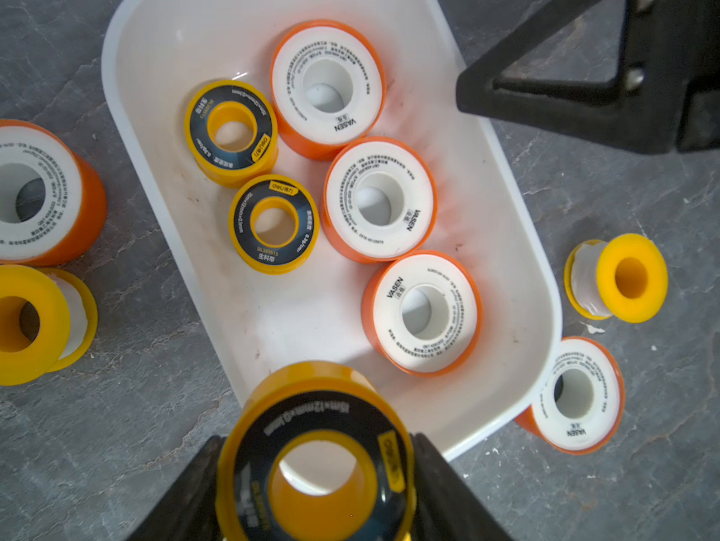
Turn this picture upside down. Is the black-faced yellow spool at x=316, y=399 then on the left or right of the orange-and-white spool at x=5, y=153? Return JSON.
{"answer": "left"}
Once the picture is rotated 180 degrees, which would have the larger top-origin y pixel value, the orange-and-white spool at x=5, y=153 or the black-faced yellow spool at x=316, y=399? Return JSON.
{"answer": "the orange-and-white spool"}
If the image were mistakenly rotated a full 360 degrees, which side of centre would the orange-and-white spool at x=5, y=153 land on, right or left? Return JSON.
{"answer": "left"}
Would the black-faced yellow spool at x=316, y=399 need a longer hook than the orange spool at x=431, y=346 to pull it in to the camera? Return JSON.
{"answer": "no"}
Which wording, farther from or closer to, turns 'the orange spool at x=431, y=346 is ___ the lens than the black-faced yellow spool at x=316, y=399' into a correct statement? Return JSON.
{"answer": "farther from"}
Scanning the photo from the right edge inward, does the black-faced yellow spool at x=316, y=399 show up later than the orange spool at x=431, y=346? Return JSON.
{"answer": "yes"}
